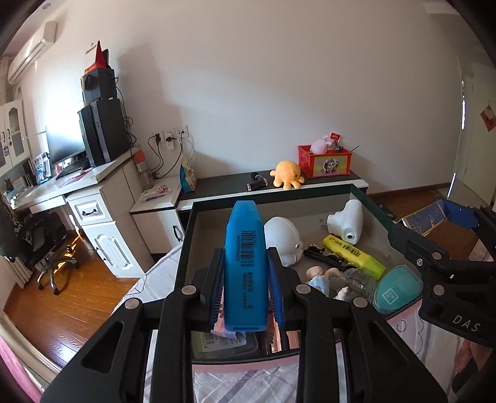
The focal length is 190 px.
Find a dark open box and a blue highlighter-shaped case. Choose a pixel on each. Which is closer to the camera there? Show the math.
Dark open box: at (186, 245), depth ~ 22.7 cm
Blue highlighter-shaped case: at (246, 267), depth ~ 10.2 cm
Compare the depths: 10.2 < 22.7
Closer to the camera: blue highlighter-shaped case
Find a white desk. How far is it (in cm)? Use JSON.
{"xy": [101, 198], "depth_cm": 74.1}
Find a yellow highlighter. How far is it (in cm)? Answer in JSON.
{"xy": [353, 256], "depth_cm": 21.7}
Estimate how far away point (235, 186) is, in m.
1.154
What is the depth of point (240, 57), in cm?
94.5
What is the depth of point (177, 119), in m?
1.108
